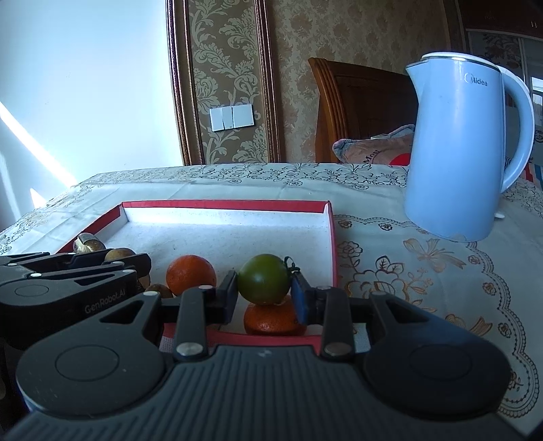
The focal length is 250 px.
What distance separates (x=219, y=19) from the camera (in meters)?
0.755

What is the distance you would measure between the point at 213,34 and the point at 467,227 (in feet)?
3.238

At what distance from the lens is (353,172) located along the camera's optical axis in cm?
50.4

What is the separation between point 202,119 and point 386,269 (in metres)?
0.852

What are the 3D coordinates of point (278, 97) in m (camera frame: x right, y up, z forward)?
(0.063, 0.509, 1.016)

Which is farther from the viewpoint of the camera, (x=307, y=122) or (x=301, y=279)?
(x=307, y=122)

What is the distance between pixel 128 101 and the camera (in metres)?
0.780

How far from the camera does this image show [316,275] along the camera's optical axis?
231 millimetres

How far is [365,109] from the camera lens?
1151mm

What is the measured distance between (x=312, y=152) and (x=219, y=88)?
0.573 m

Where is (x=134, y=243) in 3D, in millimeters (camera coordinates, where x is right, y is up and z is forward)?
(-176, -40, 312)

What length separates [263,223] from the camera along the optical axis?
1.043 feet

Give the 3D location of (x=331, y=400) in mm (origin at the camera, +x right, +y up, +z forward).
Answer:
(14, -37, 40)

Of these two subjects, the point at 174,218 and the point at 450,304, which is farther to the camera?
the point at 174,218

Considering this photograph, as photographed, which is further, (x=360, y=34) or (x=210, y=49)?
(x=360, y=34)

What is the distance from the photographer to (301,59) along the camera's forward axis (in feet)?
3.361

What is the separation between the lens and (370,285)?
0.213 m

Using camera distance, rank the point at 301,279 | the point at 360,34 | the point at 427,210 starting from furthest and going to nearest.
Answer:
the point at 360,34 > the point at 427,210 > the point at 301,279

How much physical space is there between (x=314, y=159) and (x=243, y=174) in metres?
0.796

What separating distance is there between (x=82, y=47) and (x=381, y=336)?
112.8 centimetres

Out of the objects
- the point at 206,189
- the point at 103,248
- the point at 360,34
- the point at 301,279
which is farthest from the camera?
the point at 360,34

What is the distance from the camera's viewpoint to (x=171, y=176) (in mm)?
580
